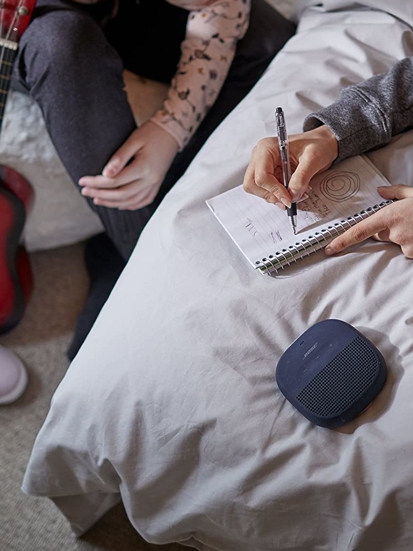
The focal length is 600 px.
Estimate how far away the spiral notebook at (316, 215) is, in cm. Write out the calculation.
Opposite edges: (233, 242), (375, 166)
Actual size: about 21.3 cm
Size in the image = sqrt((375 - 233)^2 + (242 - 166)^2) = 161 px
Distance from the camera = focal length * actual size / size in the image = 600 * 21.3 / 161 = 79.4 cm
